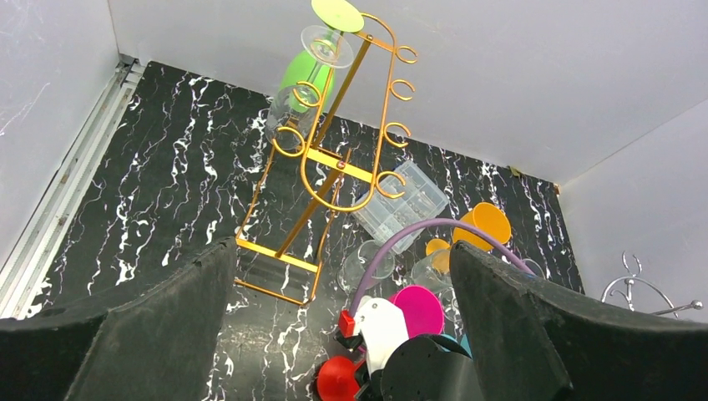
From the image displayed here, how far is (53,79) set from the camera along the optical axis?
53.5cm

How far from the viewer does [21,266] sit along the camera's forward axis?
507 millimetres

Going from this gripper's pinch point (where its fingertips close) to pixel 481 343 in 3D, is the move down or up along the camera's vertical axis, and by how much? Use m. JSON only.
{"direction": "down", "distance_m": 0.028}

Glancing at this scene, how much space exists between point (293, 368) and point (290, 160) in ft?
1.31

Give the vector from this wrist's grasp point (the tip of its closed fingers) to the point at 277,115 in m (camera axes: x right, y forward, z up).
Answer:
(-0.098, 0.370, 0.145)

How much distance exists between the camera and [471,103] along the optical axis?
0.83m

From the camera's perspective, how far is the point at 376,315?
350 mm

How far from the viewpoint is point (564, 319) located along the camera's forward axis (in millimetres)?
73

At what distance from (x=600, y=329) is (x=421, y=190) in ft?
2.47

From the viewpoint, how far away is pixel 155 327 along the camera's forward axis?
0.09 m

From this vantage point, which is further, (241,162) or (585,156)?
(585,156)

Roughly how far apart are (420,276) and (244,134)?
454 millimetres

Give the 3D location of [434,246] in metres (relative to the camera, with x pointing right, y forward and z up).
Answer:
(0.190, 0.790, -0.092)

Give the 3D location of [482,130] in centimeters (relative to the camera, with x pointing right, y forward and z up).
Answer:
(34.1, 90.5, 18.4)

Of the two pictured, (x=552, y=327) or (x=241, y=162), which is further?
(x=241, y=162)

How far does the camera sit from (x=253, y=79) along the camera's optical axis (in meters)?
0.79

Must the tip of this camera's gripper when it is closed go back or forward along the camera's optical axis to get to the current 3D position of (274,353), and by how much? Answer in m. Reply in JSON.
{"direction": "forward", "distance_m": 0.426}

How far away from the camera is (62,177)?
58.7 cm

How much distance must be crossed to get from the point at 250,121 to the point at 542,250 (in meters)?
0.78

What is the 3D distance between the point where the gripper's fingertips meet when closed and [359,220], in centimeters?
58.4

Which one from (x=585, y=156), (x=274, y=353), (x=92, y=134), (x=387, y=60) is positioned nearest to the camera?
(x=274, y=353)

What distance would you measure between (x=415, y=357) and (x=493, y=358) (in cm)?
17.1

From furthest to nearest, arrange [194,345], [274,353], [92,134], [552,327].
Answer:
1. [92,134]
2. [274,353]
3. [194,345]
4. [552,327]

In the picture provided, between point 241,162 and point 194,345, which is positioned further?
point 241,162

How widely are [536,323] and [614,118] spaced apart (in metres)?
0.99

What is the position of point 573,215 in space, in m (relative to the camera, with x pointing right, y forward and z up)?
(0.636, 1.009, -0.031)

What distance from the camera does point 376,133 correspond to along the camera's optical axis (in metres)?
0.89
